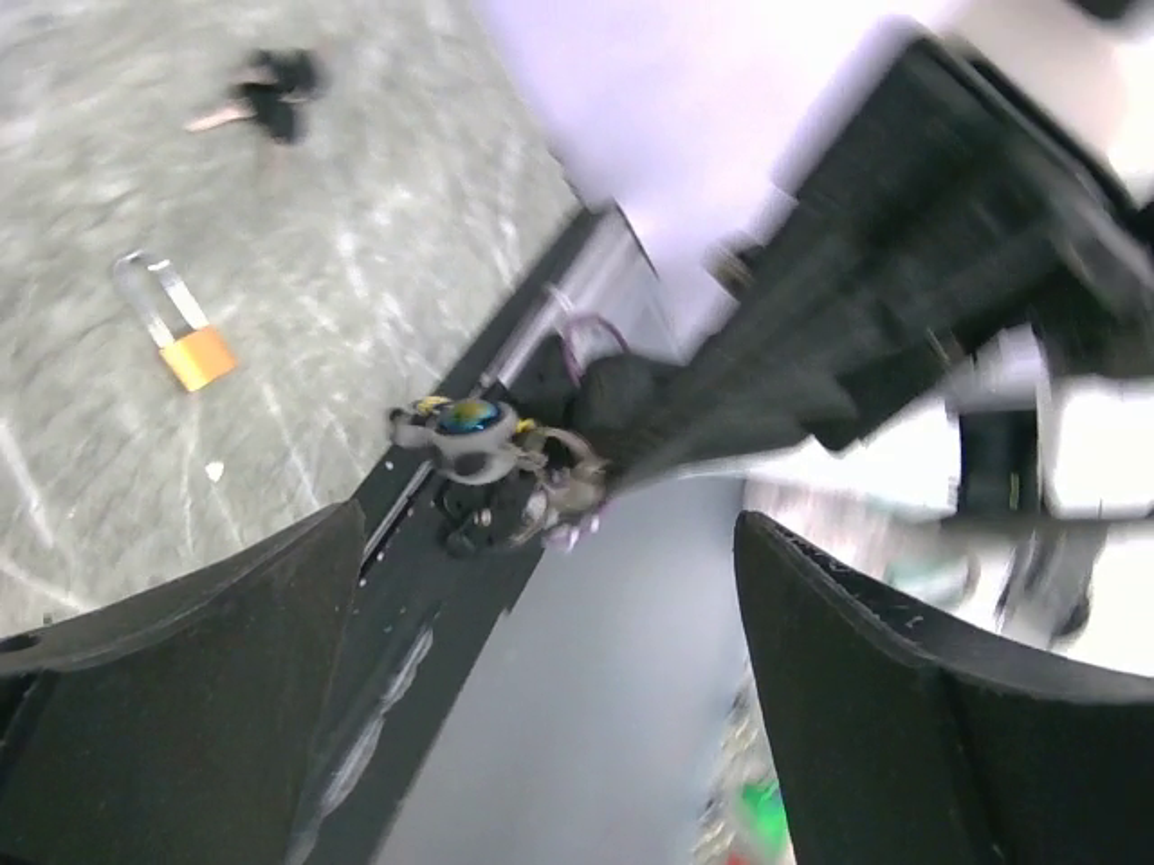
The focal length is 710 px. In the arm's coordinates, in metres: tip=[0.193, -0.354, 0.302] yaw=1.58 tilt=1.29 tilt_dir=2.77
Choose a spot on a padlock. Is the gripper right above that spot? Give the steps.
Padlock: pixel (199, 355)
Where the gripper would land: (60, 550)
Offset right in the image ≈ 0.043 m
Offset up in the image ≈ 0.104 m
Image right, in the arm's axes = (cos(yaw), sin(yaw)) = (cos(1.58), sin(1.58)) = (-0.009, 1.000)
Image up, in the arm's axes = (-sin(yaw), cos(yaw)) = (-1.000, -0.009)
Move = offset right × image right + offset up × image up = 0.043 × (-0.009, 1.000) + 0.104 × (-1.000, -0.009) = (-0.104, 0.042) m
Target = tip + move = (0.193, -0.354) + (-0.104, 0.042) = (0.089, -0.312) m
Distance to move = √((-0.104)² + 0.042²) = 0.112 m
Lined up (within 0.02 m)? 0.112 ≥ 0.02, so no
